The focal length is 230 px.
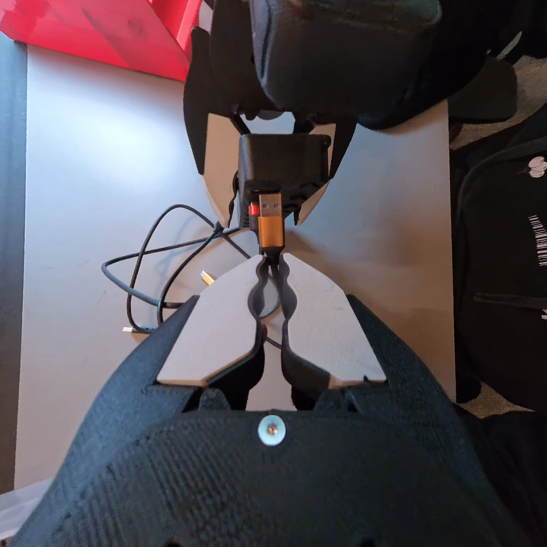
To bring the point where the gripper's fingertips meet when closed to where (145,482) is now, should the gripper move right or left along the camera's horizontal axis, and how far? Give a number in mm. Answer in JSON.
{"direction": "left", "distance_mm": 23}

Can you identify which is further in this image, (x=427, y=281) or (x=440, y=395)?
(x=427, y=281)

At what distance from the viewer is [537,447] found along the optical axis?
0.20m

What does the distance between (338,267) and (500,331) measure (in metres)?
0.18

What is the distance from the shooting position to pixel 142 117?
31.0 centimetres

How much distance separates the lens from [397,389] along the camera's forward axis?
62 mm

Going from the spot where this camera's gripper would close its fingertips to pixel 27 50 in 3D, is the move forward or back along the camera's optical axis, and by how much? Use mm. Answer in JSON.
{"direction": "forward", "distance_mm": 174}

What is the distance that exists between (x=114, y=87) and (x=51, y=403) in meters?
0.43

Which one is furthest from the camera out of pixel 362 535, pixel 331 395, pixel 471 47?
pixel 471 47

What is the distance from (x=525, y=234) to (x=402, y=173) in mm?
140

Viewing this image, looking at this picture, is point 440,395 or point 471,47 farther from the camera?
point 471,47

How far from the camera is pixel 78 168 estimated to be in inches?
12.20

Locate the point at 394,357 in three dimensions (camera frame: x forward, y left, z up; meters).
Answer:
(0.070, -0.037, -0.026)

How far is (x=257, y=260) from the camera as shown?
4.67 inches

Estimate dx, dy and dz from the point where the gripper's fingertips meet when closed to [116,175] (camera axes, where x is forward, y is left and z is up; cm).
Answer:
(16.4, 21.0, 12.2)

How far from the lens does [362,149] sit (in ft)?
0.98

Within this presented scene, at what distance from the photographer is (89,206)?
307mm

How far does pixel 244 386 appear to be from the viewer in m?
0.07

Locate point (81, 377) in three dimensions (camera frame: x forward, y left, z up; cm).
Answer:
(29.9, 25.0, -13.6)

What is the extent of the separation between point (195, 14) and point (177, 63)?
0.05 metres

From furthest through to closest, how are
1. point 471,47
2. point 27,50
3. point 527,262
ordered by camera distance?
point 27,50 → point 471,47 → point 527,262

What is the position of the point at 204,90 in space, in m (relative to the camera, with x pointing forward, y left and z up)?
(0.124, 0.038, 0.099)

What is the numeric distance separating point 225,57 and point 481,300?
32.5 centimetres

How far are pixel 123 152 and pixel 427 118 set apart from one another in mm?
402

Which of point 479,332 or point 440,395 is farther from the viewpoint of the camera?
point 479,332

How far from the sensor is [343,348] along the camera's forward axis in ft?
0.24

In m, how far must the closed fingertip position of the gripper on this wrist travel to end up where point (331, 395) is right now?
0.10
